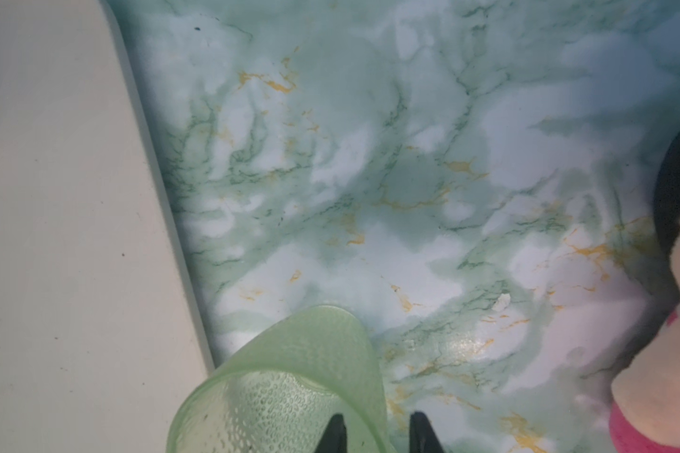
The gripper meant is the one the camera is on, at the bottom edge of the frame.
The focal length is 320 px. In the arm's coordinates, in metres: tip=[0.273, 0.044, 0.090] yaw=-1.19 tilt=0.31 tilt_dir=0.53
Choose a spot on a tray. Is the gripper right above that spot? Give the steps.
Tray: at (21, 268)
Going straight down, the gripper lands at: (378, 321)
Gap right in the picture ≈ -0.200 m
Gap up in the picture ≈ 0.027 m
Picture right, in the arm's axes = (cos(yaw), sin(yaw)) = (cos(-1.19), sin(-1.19)) = (0.372, -0.928)
Picture up, in the arm's axes = (-sin(yaw), cos(yaw)) = (0.928, 0.372)
Move = gap right × picture right + gap up × picture up = -0.200 × (0.372, -0.928) + 0.027 × (0.928, 0.372) = (-0.049, 0.196) m
Goal = tip + move = (0.273, 0.044) + (-0.049, 0.196) = (0.224, 0.240) m
Distance to move = √((-0.049)² + 0.196²) = 0.202 m
Lined up (within 0.02 m)? 0.202 ≥ 0.02, so no
